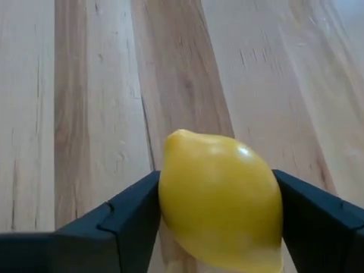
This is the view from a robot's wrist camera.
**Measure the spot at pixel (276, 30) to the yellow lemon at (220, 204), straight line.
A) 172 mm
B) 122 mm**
B

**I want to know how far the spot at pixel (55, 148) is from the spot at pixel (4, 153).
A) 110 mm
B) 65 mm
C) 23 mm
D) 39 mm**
C

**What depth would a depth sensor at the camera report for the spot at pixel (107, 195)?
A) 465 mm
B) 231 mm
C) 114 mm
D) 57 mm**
C

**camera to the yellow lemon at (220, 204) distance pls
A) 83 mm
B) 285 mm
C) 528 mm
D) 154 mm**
A

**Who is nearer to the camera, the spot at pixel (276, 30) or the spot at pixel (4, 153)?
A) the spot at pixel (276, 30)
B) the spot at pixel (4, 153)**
B

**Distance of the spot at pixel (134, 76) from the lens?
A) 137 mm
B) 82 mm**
A

